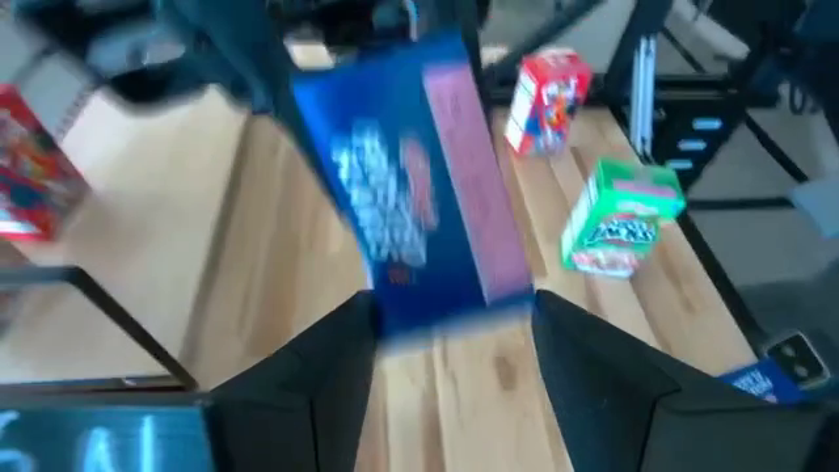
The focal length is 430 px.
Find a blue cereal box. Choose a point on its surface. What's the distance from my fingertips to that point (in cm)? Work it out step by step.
Where the fingertips would meet: pixel (461, 313), depth ≈ 11.0 cm
Blue cereal box: pixel (391, 110), depth ≈ 10.1 cm
Ahead = object depth - fingertip depth = 10.1 - 11.0 = -0.9 cm
Right of the fingertips ≈ -1.8 cm
Down from the fingertips ≈ -5.0 cm
Total distance = √(ahead² + right² + down²) = √((-0.9)² + (-1.8)² + (-5.0)²) = 5.4 cm
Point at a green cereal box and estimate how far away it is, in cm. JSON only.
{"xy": [631, 201], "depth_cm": 36.0}
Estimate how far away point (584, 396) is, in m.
0.08
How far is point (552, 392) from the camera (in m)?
0.09
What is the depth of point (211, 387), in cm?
35.4
